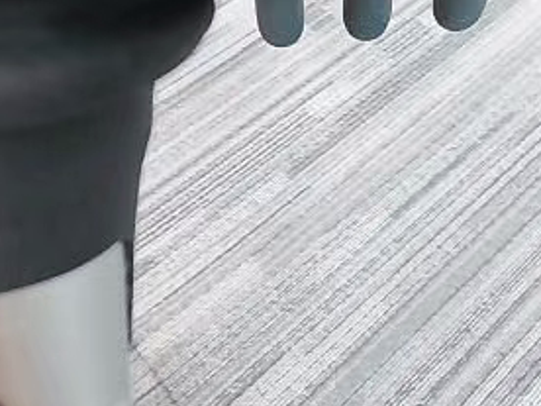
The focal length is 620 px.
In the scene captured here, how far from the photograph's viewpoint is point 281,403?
21.32 inches

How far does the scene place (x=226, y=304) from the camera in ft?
1.913

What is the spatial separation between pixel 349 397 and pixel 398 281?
0.123 metres

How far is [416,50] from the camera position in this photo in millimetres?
762

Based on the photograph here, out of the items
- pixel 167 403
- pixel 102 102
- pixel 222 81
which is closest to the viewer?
pixel 102 102

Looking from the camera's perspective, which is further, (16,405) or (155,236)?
(155,236)

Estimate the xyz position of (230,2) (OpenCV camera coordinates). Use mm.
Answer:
(-51, -254, 787)

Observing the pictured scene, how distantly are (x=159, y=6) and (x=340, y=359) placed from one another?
538mm

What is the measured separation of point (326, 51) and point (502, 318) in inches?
14.44

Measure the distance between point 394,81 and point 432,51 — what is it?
0.231 ft

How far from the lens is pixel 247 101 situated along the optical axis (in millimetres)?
709

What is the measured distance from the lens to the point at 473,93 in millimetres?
730

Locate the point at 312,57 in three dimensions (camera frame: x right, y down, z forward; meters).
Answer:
(0.051, -0.174, 0.746)

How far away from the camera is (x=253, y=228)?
622mm

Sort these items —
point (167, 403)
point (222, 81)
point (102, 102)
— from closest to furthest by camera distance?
point (102, 102) → point (167, 403) → point (222, 81)

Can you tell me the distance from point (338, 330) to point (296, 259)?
7.9cm

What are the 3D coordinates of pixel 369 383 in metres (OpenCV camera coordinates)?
(0.088, 0.161, 0.550)

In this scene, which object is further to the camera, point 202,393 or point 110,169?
point 202,393

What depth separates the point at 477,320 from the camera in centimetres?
58.4

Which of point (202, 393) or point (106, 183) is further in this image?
point (202, 393)

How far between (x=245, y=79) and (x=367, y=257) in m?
0.261

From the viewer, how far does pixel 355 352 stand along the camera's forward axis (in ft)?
1.849

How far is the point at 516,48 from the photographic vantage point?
0.774 metres
